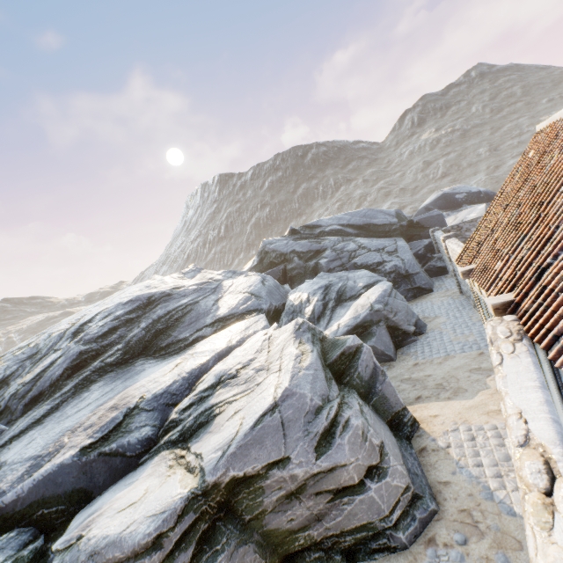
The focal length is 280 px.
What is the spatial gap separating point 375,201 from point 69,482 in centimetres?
6867

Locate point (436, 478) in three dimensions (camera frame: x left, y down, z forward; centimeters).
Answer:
(-312, 396, 566)

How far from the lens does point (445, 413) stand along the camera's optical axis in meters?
7.22

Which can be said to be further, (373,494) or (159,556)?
(373,494)

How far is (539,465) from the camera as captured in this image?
226cm

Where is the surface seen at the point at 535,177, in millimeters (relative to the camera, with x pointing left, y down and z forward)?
(-5857, -2406, 6496)

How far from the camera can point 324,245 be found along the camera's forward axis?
21.2m

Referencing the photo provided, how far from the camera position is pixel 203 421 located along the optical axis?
6480mm

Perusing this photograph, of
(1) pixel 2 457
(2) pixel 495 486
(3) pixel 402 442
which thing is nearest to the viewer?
(2) pixel 495 486

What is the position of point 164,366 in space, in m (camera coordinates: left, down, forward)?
(4.28, 3.09, 10.26)

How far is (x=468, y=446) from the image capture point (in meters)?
6.07

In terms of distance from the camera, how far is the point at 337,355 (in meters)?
6.86

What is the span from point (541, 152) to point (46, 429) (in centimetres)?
1600

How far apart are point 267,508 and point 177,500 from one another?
1424mm

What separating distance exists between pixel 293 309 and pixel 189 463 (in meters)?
9.78

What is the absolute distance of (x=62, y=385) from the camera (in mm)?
10914

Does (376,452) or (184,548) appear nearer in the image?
(184,548)

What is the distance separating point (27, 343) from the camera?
16.8 metres

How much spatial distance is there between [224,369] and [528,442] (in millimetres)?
6157

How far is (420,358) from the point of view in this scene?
10281 millimetres

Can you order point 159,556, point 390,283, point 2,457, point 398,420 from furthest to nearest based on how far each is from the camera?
point 390,283
point 2,457
point 398,420
point 159,556

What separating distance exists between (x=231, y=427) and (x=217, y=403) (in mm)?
1202

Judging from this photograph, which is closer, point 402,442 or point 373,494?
point 373,494
